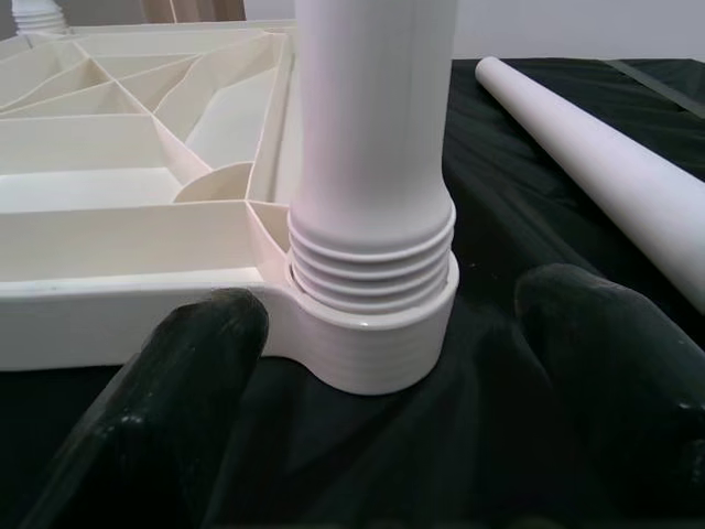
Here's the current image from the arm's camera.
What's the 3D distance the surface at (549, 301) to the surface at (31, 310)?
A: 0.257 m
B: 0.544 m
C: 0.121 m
C

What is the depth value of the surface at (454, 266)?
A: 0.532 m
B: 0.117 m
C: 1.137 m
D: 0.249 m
B

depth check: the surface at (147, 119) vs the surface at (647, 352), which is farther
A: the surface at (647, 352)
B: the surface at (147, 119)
B

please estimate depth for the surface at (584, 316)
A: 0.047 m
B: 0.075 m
B

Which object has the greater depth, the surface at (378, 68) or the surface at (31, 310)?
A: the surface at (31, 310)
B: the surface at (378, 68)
A

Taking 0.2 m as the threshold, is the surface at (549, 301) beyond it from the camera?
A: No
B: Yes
A

